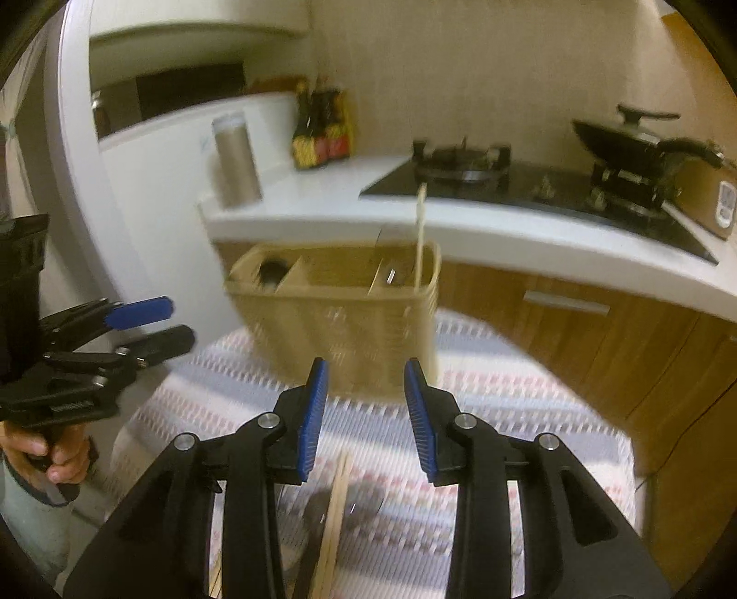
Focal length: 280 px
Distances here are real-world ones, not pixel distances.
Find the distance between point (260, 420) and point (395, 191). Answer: 17.5 inches
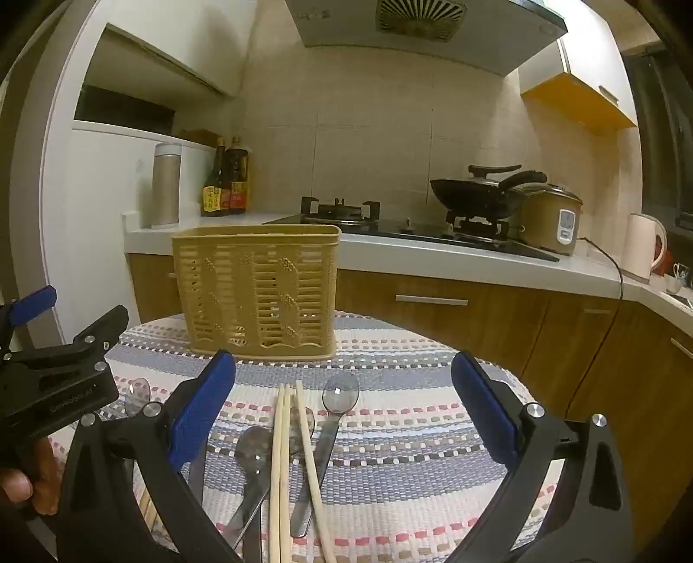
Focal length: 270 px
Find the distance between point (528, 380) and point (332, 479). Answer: 24.9 inches
